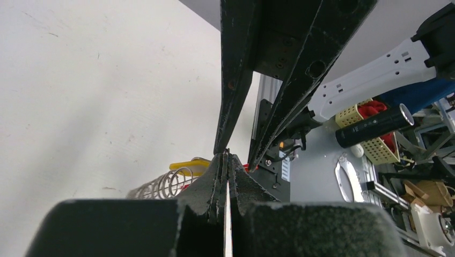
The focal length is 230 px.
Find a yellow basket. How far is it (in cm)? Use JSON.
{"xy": [380, 155], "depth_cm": 86.0}
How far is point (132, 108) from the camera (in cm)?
40.1
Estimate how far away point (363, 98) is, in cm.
40.8
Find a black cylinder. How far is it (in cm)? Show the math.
Pixel: (394, 119)
Edges: (370, 116), (377, 137)
Size in pixels = sqrt((377 - 370)^2 + (137 - 116)^2) = 22 px
Actual size ≈ 6.5 cm
Depth = focal length * actual size / size in pixels = 230 * 6.5 / 22 = 68.0 cm
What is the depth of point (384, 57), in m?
0.373
